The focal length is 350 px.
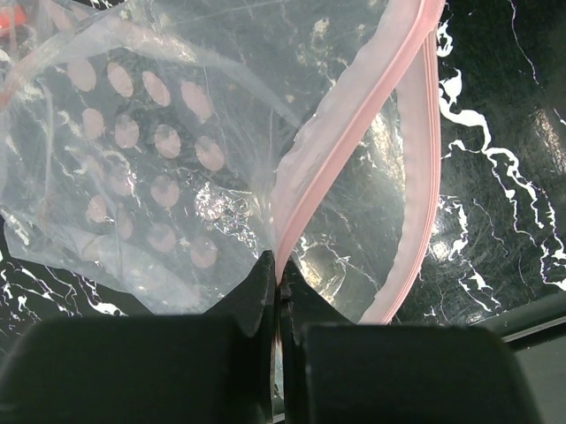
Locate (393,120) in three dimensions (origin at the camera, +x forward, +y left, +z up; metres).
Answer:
(0.272, -0.086, 0.075)

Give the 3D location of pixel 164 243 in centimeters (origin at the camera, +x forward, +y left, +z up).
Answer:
(32.8, 11.4, -2.7)

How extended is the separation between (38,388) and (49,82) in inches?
13.81

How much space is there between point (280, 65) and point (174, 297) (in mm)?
241

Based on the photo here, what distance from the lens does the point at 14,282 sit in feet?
1.23

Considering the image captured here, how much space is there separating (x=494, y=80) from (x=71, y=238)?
0.40m

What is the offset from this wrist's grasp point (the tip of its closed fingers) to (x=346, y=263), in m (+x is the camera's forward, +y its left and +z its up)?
(0.164, -0.058, -0.025)

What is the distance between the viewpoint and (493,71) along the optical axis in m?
0.25

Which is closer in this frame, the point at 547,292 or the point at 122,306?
the point at 547,292

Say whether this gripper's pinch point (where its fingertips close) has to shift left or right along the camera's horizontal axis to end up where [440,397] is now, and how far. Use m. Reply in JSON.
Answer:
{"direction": "right", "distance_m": 0.016}

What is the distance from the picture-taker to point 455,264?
30.0 cm

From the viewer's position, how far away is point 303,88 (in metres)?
0.28

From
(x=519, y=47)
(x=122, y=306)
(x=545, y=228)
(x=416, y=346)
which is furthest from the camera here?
(x=122, y=306)

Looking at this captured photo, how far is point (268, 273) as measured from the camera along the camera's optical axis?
115mm

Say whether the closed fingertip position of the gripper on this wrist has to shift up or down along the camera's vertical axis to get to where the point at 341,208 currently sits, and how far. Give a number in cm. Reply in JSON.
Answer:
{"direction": "up", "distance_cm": 2.6}

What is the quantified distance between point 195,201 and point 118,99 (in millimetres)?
109

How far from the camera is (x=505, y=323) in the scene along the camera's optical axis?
310 millimetres

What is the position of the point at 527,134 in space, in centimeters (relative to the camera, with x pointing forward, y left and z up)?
(26.1, -18.6, 6.2)

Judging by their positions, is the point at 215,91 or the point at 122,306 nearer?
the point at 215,91

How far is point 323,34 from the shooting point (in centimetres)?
26.3

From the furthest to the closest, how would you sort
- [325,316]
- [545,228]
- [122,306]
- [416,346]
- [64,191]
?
[122,306], [64,191], [545,228], [325,316], [416,346]

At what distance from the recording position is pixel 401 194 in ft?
0.94

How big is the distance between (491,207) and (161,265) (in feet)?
0.99

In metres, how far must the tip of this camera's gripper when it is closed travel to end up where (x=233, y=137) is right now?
0.17

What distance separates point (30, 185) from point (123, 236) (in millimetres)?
103

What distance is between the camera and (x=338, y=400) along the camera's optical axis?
0.100ft
